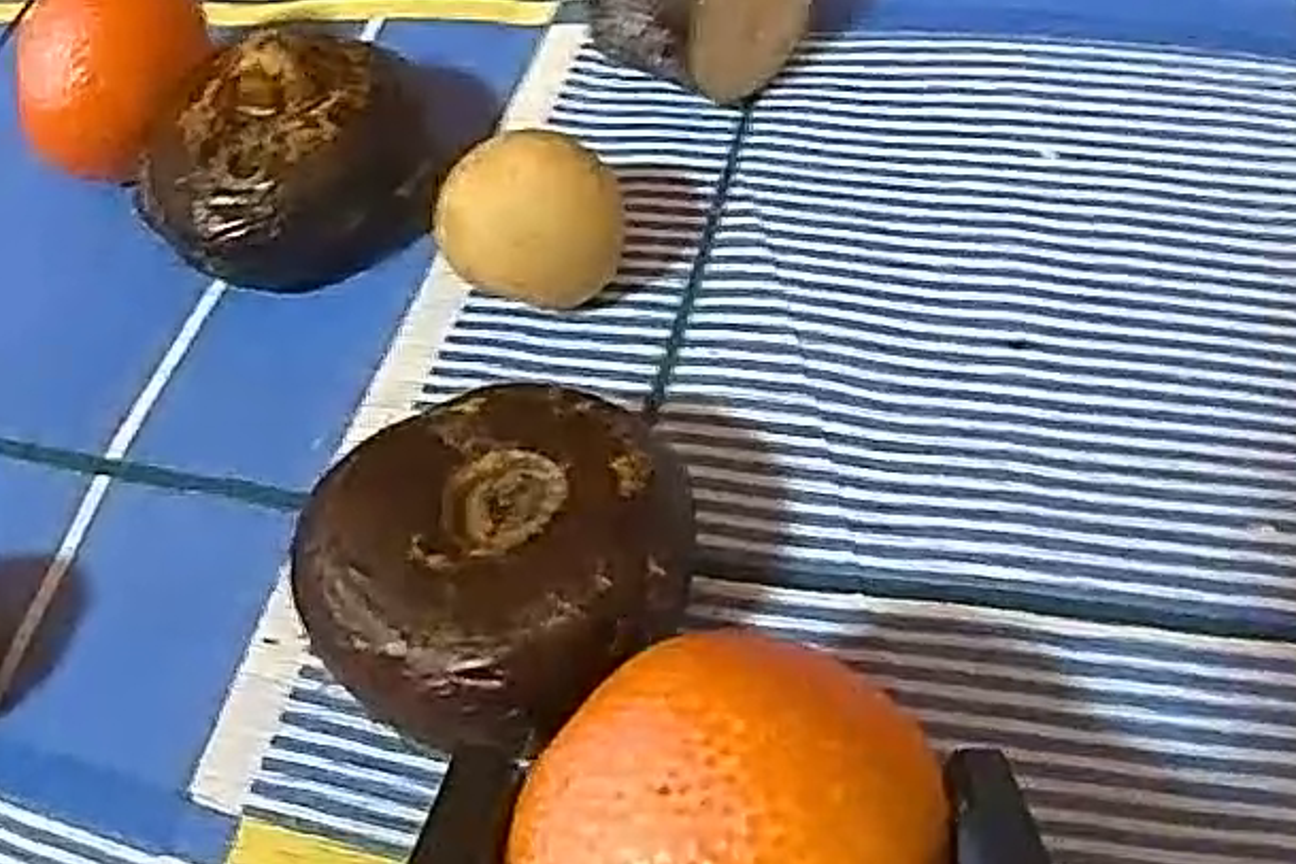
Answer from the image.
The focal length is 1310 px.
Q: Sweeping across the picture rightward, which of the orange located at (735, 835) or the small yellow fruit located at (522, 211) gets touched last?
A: The orange
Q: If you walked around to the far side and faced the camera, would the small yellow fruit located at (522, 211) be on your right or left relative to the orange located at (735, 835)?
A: Right
